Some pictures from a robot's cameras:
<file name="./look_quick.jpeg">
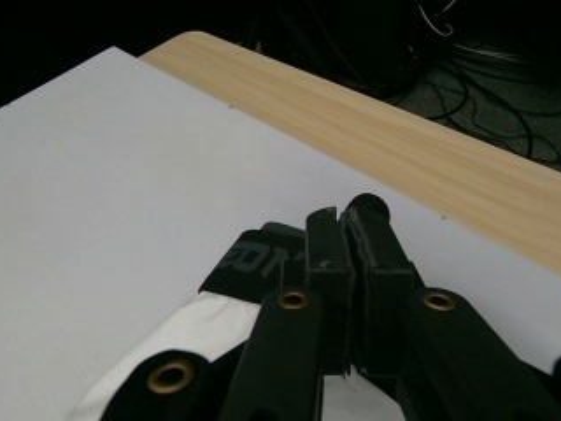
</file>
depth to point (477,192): 0.26 m.
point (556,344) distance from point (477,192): 0.12 m.
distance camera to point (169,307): 0.22 m.
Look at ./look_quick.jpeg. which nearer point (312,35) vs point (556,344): Point (556,344).
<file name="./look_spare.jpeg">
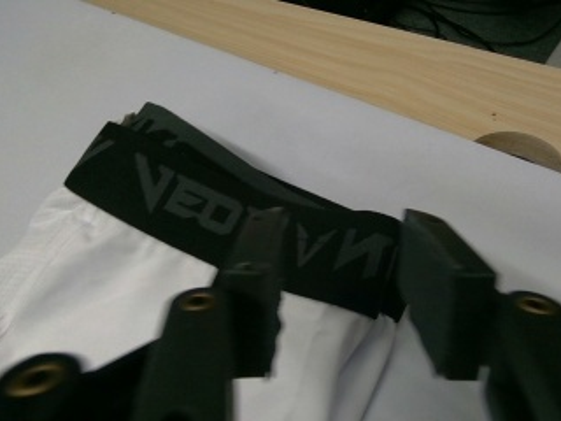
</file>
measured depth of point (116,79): 0.29 m.
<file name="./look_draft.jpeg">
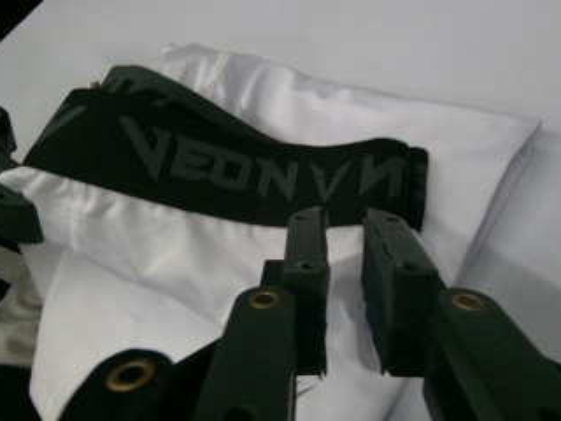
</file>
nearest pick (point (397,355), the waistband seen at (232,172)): Point (397,355).
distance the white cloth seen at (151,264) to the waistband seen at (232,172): 0.05 m.
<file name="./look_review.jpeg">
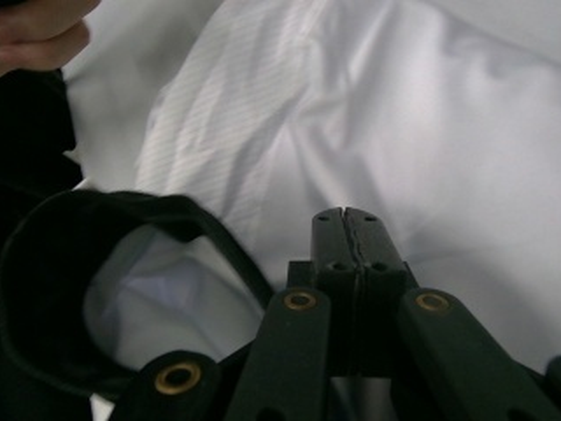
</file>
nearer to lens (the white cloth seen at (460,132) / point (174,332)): The white cloth seen at (460,132).
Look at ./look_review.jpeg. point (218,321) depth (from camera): 0.14 m.
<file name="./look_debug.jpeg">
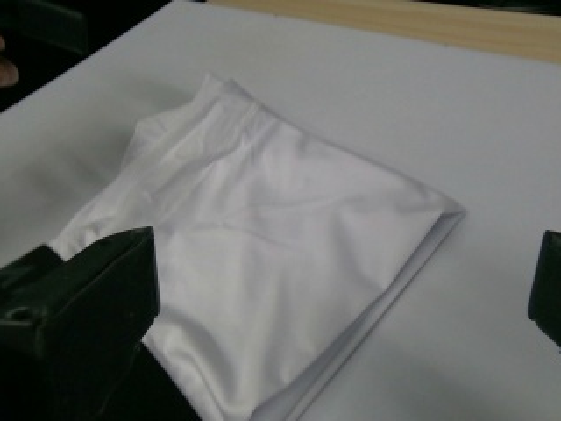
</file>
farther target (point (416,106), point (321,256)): Point (416,106).
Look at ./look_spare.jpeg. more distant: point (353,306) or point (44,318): Point (44,318).
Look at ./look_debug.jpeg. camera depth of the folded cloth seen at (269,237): 0.22 m.
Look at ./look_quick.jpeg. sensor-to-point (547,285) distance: 0.19 m.
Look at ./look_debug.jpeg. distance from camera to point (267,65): 0.35 m.
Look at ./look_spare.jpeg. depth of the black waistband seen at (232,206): 0.16 m.
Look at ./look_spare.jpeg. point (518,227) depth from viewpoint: 0.15 m.
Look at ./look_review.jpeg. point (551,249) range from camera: 0.09 m.
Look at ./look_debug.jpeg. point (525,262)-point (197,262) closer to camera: Point (525,262).
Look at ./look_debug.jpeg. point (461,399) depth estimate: 0.14 m.
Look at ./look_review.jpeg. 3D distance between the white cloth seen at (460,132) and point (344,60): 0.05 m.
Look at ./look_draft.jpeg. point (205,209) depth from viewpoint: 0.16 m.
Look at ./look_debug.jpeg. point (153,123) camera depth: 0.31 m.
